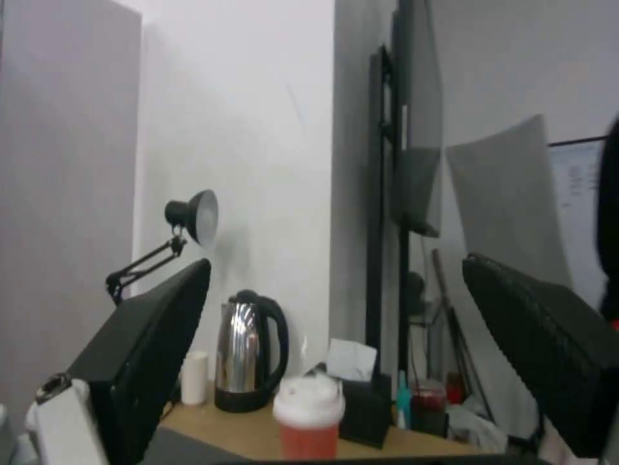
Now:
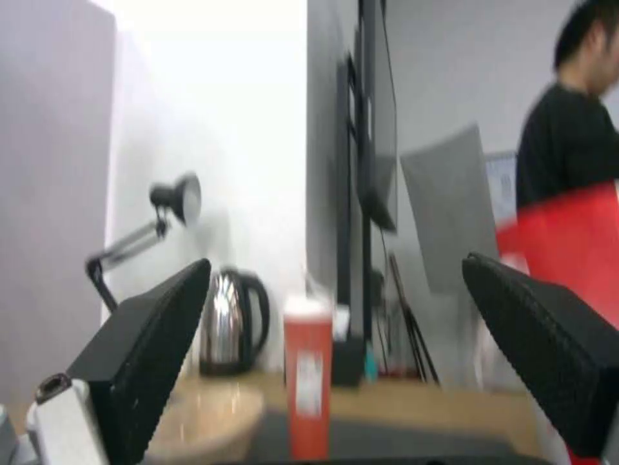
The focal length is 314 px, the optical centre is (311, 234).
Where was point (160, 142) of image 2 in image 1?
[182, 149]
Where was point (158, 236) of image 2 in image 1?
[174, 255]
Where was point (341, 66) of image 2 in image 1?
[374, 60]
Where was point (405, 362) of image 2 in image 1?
[448, 367]
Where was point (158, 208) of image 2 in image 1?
[174, 227]
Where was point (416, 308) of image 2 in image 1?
[462, 309]
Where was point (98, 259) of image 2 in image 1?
[117, 277]
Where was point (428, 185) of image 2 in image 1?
[478, 183]
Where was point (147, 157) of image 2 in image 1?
[171, 165]
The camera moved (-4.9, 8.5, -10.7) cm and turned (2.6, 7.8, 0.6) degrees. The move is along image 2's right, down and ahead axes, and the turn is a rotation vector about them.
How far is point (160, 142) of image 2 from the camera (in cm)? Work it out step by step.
Same point in image 1: (182, 149)
Lens distortion: small, but non-square pixels can throw off triangulation
Depth ≈ 118.9 cm
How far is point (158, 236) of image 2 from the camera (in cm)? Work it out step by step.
Same point in image 1: (174, 255)
Lens distortion: small
Corrected for the turn = (174, 255) rotated by (-2.6, -7.8, -0.6) degrees = (119, 273)
Shift in x = 119 − 158 = -39 px
Pixels from centre = 119 − 311 = -192 px
Depth = (focal length × move right − pixels from centre × move ahead) / shift = (314 × (-4.9) − (-192) × (-10.7)) / (-39) = (-1538.6 − 2054.4) / (-39) = -3593 / (-39) = 92.1 cm
